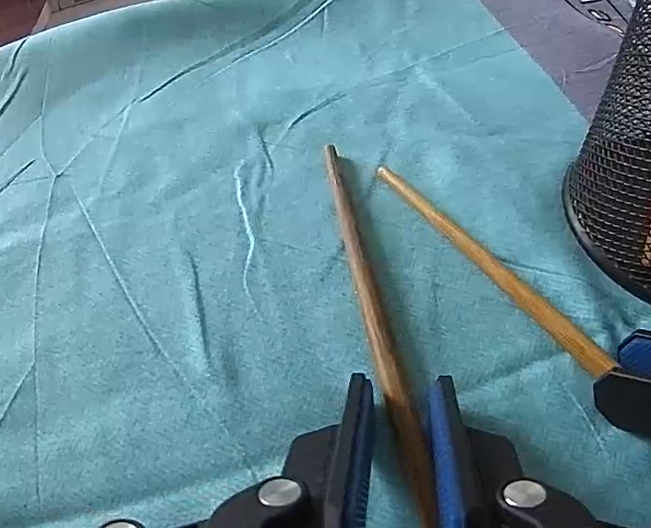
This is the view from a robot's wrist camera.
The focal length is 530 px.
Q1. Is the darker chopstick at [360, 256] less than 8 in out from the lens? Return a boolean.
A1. True

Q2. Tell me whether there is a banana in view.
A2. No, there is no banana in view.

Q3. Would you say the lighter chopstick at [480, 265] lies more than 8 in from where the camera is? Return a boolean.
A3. False

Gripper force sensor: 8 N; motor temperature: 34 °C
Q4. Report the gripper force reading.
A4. 8 N

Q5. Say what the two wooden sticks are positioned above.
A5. The two wooden sticks are above a wrinkled cloth.

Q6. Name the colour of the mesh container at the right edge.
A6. Black

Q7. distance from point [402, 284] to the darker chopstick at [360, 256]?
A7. About 0.6 in

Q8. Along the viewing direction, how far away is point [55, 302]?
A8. About 5.8 in

